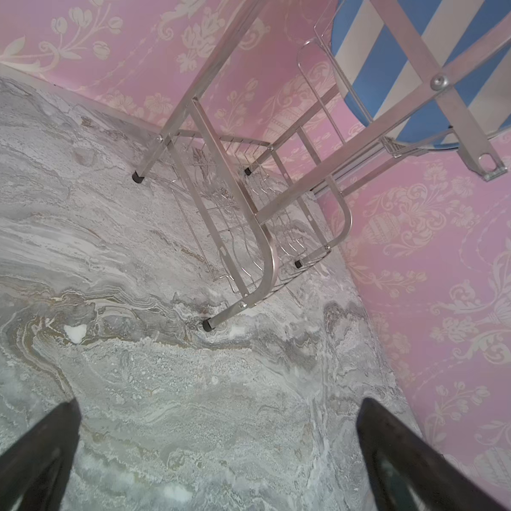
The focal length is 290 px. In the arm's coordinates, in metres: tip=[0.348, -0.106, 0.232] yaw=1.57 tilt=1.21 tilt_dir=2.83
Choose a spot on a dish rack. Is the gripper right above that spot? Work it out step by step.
Dish rack: at (268, 247)
Going straight down, the gripper lands at: (43, 453)
Offset right in the picture ≈ 0.129 m
Offset up in the picture ≈ 0.166 m
Picture right, in the arm's axes = (cos(yaw), sin(yaw)) = (cos(1.57), sin(1.57)) = (0.001, 1.000)
Picture up, in the arm's axes = (-sin(yaw), cos(yaw)) = (-1.000, 0.001)
Move = offset right × picture right + offset up × picture up = 0.129 × (0.001, 1.000) + 0.166 × (-1.000, 0.001) = (-0.166, 0.129) m
Goal = tip + move = (0.348, -0.106) + (-0.166, 0.129) = (0.182, 0.023) m
Length of the move = √((-0.166)² + 0.129²) = 0.210 m
Lined up (within 0.02 m)? 0.210 ≥ 0.02, so no
